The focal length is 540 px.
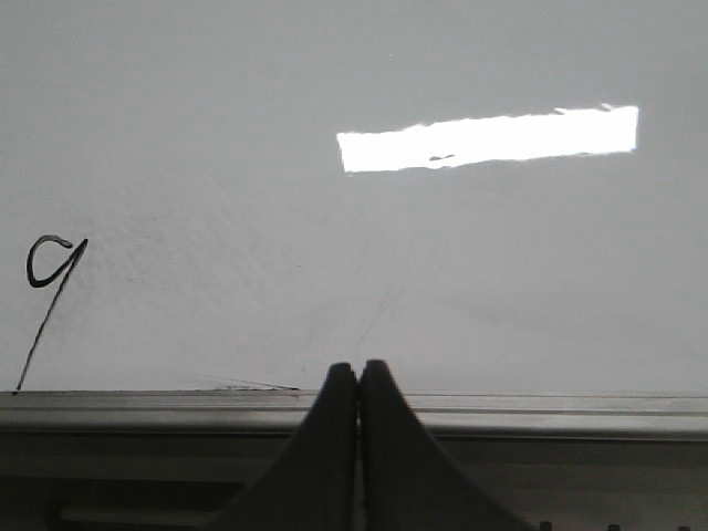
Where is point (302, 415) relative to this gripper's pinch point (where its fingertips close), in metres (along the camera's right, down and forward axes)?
(-0.030, 0.052, 0.166)

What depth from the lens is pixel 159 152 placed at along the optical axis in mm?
353

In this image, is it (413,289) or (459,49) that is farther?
(459,49)

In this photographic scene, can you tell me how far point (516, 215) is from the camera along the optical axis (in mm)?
297

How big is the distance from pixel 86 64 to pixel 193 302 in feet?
0.64

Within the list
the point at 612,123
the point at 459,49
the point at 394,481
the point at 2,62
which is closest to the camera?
the point at 394,481

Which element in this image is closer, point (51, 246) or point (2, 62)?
point (51, 246)

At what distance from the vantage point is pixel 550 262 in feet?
0.94

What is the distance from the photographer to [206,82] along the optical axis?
36.0cm

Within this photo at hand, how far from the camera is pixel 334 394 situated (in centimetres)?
9.6

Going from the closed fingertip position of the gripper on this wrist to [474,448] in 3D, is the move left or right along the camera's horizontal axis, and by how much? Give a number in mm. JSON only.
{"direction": "right", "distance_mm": 58}

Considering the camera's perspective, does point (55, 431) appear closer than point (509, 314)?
No

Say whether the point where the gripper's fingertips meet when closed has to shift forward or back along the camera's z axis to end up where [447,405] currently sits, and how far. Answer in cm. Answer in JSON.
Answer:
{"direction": "forward", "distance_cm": 15.7}

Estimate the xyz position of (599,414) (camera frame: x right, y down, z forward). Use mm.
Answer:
(114, 76, 258)

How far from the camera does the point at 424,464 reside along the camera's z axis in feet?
0.25

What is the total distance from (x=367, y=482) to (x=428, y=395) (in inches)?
8.23

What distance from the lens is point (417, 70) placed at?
33.3cm

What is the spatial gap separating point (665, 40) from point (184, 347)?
12.73 inches

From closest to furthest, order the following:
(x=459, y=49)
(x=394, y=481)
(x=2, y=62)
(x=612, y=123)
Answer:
(x=394, y=481) → (x=612, y=123) → (x=459, y=49) → (x=2, y=62)

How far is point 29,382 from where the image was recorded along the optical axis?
0.32 m

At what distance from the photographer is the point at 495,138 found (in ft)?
1.02

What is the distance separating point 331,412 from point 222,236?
0.25 meters

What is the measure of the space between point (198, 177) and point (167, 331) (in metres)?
0.10

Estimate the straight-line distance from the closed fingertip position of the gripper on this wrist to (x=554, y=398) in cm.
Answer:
18.1

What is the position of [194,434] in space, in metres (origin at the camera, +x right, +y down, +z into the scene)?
(-0.091, 0.100, 0.301)

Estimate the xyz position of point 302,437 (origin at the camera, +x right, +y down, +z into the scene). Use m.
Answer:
(-0.009, 0.028, 0.083)

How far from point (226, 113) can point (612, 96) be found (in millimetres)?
232
